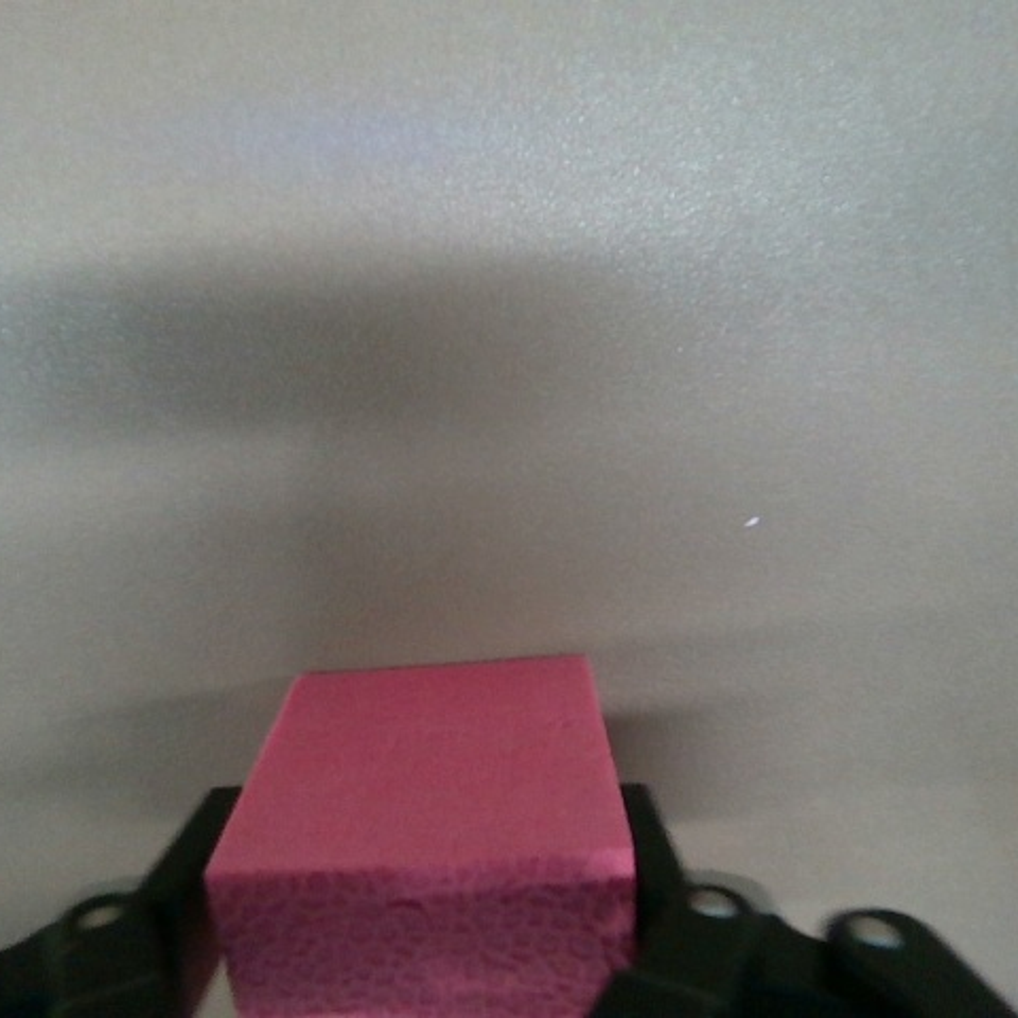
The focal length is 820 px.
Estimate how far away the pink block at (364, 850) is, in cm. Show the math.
Real span: about 5.7 cm
Edges: (211, 862), (628, 832)
Span in pixels = sqrt((628 - 211)^2 + (862 - 832)^2) = 418 px
Depth = focal length * real span / span in pixels = 820 * 5.7 / 418 = 11.2 cm
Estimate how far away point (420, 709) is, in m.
0.148
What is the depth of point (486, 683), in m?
0.156
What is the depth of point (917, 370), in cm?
14.6
